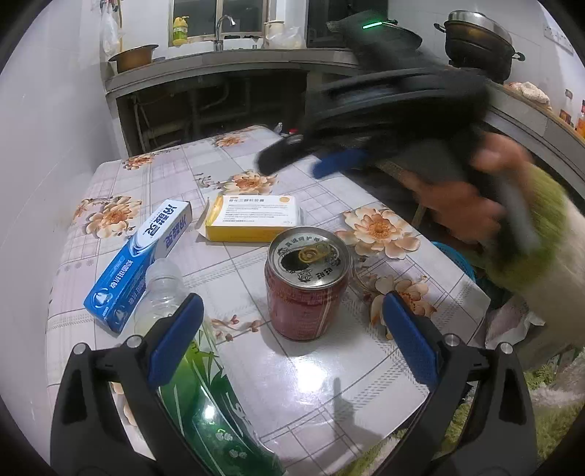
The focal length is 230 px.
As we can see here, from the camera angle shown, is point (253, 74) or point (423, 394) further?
point (253, 74)

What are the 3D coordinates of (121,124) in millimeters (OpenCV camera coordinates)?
(-841, -529, 758)

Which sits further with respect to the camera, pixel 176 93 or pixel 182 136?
pixel 182 136

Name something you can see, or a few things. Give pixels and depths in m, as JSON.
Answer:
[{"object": "glossy floral-patterned desk", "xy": [328, 373], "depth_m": 0.172}]

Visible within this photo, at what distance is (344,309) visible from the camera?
224 millimetres

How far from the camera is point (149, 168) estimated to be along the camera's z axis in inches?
18.57

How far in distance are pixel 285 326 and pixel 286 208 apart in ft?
0.528

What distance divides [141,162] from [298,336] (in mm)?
607

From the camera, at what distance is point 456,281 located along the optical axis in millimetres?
244

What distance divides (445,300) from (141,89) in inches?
51.65

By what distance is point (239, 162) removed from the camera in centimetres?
47.8

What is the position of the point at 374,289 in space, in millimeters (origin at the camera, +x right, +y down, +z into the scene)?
(94, 65, 243)

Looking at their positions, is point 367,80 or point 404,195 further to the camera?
point 404,195

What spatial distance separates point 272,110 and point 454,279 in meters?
1.595

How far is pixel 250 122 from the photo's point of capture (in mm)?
1373

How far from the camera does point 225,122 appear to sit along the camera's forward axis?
1.291 meters

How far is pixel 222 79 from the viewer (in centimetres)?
97.0

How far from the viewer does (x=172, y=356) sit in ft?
0.238
